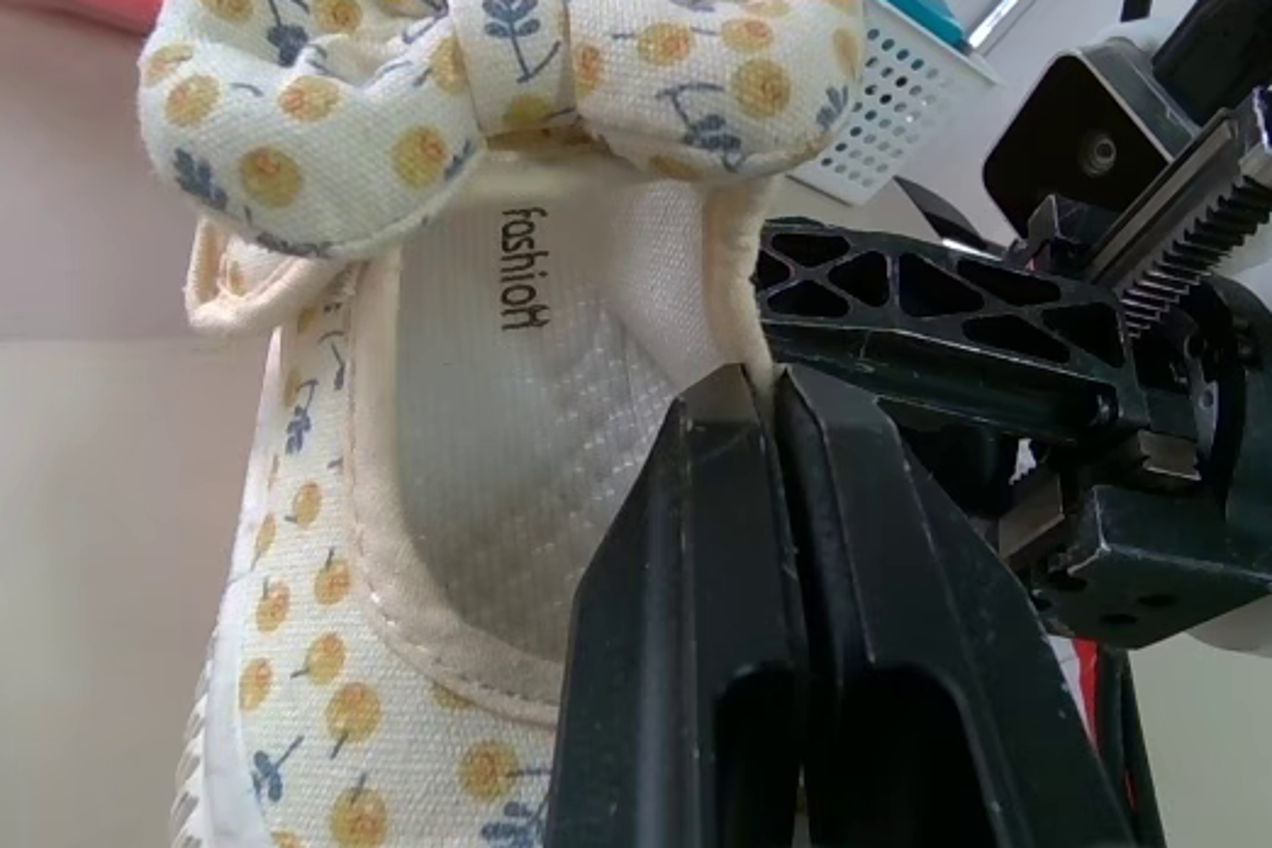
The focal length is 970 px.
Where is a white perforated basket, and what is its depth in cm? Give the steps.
Location: (922, 81)
Endpoints: (835, 196), (931, 38)
Size in pixels = √((931 - 835)² + (196 - 38)²) = 185 px
True size ≈ 11.8 cm
Depth = focal length · true size / size in pixels = 970 · 11.8 / 185 = 61.9 cm
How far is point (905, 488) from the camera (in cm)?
7.1
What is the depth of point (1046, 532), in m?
0.136
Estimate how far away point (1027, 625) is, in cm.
6.2
